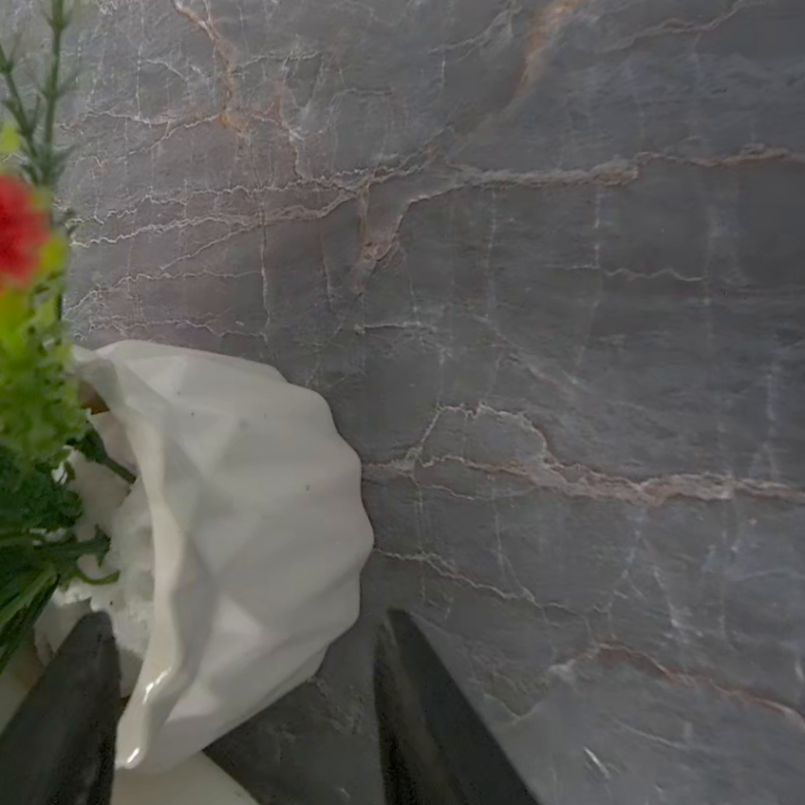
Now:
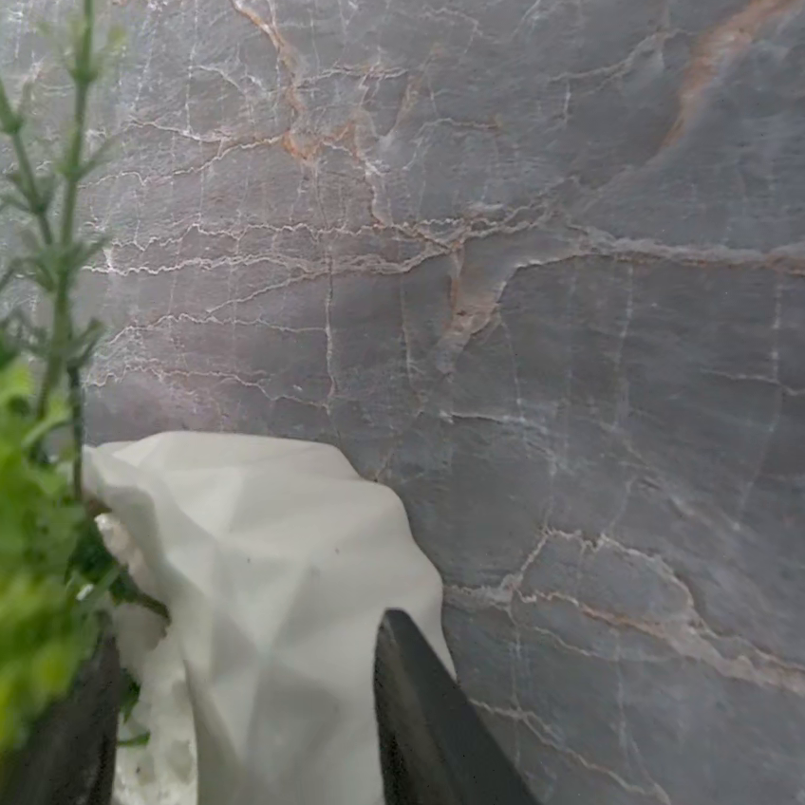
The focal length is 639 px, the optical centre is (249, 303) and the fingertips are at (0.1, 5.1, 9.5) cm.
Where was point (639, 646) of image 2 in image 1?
[509, 485]
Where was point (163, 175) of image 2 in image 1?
[118, 156]
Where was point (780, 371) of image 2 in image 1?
[601, 259]
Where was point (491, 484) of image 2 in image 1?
[395, 378]
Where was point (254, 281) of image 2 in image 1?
[200, 238]
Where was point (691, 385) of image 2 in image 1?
[540, 278]
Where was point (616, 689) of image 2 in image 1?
[493, 521]
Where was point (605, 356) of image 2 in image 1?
[477, 264]
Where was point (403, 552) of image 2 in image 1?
[331, 435]
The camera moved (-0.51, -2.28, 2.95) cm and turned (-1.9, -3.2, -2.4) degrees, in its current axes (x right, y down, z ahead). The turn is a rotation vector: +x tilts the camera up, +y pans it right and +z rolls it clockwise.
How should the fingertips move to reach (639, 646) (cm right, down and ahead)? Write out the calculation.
Match in image 1: (509, 485)
Lens distortion: small
Corrected for the turn = (509, 485) rotated by (1.9, 3.2, 2.4) degrees = (541, 478)
Parallax in y = 478 - 646 = -168 px
Pixels from centre = 478 - 303 = 175 px
Depth = (focal length * move down - pixels from centre * move ahead) / parallax = (639 * (-2.28) - 175 * 2.95) / (-168) = (-1456.92 - 516.25) / (-168) = -1973.17 / (-168) = 11.7 cm
Right of the camera ≈ 7.1 cm
Down from the camera ≈ 5.8 cm
Offset = (right, down, depth) - fingertips = (7.1, 5.8, 11.7) - (0.1, 5.1, 9.5) = (7.0, 0.7, 2.2) cm
Would closing now pinch that exact spot? no
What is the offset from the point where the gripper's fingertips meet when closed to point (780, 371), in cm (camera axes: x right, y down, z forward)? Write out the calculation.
Match in image 1: (601, 259)
Lens distortion: small
Corrected for the turn = (601, 259) rotated by (1.9, 3.2, 2.4) degrees = (652, 252)
Parallax in x = 652 - 780 = -128 px
Pixels from centre = 652 - 249 = 403 px
Depth = (focal length * move right - pixels from centre * move ahead) / parallax = (639 * (-0.51) - 403 * 2.95) / (-128) = (-325.89 - 1188.85) / (-128) = -1514.74 / (-128) = 11.8 cm
Right of the camera = (x - centre x) * depth / focal length = (780 - 249) * 11.8 / 639 = 9.8 cm
Down from the camera = (y - centre y) * depth / focal length = (371 - 303) * 11.8 / 639 = 1.3 cm
Offset = (right, down, depth) - fingertips = (9.8, 1.3, 11.8) - (0.1, 5.1, 9.5) = (9.7, -3.8, 2.3) cm
Would closing now pinch that exact spot? no
